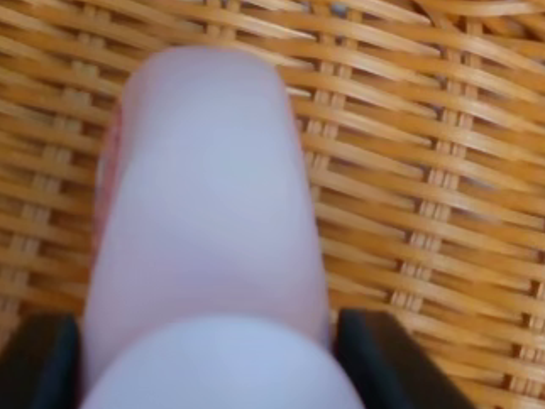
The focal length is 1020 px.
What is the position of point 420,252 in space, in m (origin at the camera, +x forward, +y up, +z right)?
(0.191, -0.009, 0.027)

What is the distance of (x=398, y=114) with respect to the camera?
0.194m

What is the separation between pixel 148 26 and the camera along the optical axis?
0.194 m

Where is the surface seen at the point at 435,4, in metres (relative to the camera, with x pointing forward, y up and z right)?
(0.195, 0.038, 0.031)

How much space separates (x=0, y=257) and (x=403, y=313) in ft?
0.244

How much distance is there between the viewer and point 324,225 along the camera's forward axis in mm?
191

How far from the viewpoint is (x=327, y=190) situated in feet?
0.631

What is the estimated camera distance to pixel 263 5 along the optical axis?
7.67 inches

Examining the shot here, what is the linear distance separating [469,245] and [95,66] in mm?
77

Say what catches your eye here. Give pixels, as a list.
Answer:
- pink bottle (203, 208)

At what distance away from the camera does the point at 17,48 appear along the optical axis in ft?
0.626

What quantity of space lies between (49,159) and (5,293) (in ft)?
0.085

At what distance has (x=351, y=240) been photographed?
191 mm

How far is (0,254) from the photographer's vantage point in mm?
186

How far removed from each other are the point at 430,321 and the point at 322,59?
5.2 centimetres
